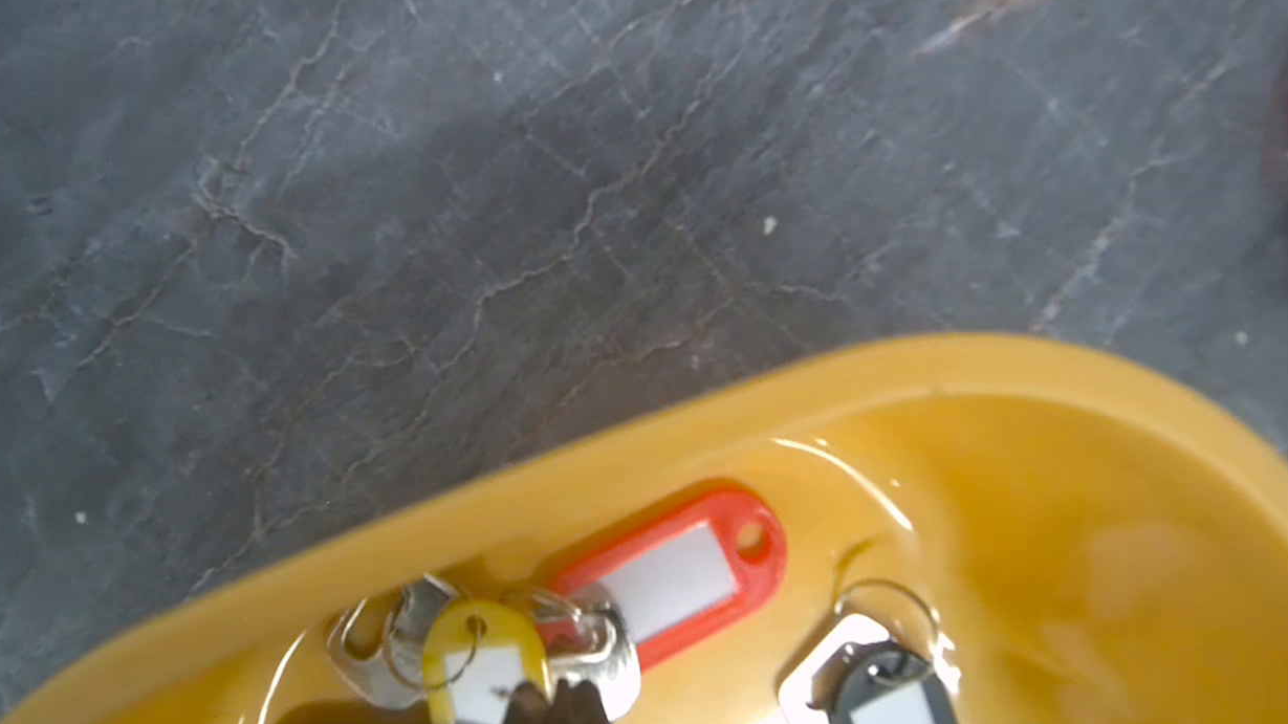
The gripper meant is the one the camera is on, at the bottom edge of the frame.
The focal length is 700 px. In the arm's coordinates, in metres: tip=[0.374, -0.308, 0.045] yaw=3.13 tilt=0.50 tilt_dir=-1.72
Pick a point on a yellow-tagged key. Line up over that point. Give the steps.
Yellow-tagged key: at (484, 644)
Where the gripper would land: (539, 624)
Gap right in the picture ~ -0.010 m
Gap up in the picture ~ -0.003 m
Picture right, in the arm's axes = (cos(yaw), sin(yaw)) = (cos(3.13), sin(3.13)) = (-1.000, 0.012)
Picture up, in the arm's axes = (-sin(yaw), cos(yaw)) = (-0.012, -1.000)
Move = gap right * picture right + gap up * picture up = -0.010 * (-1.000, 0.012) + (-0.003) * (-0.012, -1.000) = (0.010, 0.003) m
Goal = tip + move = (0.374, -0.308) + (0.010, 0.003) = (0.384, -0.305) m
Distance to move = sqrt(0.010**2 + 0.003**2) = 0.010 m
Lined up before the move (within 0.02 m)? 0.010 < 0.02, so yes
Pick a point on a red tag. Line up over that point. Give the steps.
Red tag: at (694, 571)
Where the gripper would land: (539, 624)
Gap right in the picture ~ 0.028 m
Gap up in the picture ~ 0.007 m
Picture right, in the arm's axes = (cos(yaw), sin(yaw)) = (cos(3.13), sin(3.13)) = (-1.000, 0.012)
Picture up, in the arm's axes = (-sin(yaw), cos(yaw)) = (-0.012, -1.000)
Move = gap right * picture right + gap up * picture up = 0.028 * (-1.000, 0.012) + 0.007 * (-0.012, -1.000) = (-0.028, -0.007) m
Goal = tip + move = (0.374, -0.308) + (-0.028, -0.007) = (0.346, -0.315) m
Distance to move = sqrt((-0.028)**2 + (-0.007)**2) = 0.029 m
Lined up before the move (within 0.02 m)? 0.029 >= 0.02, so no
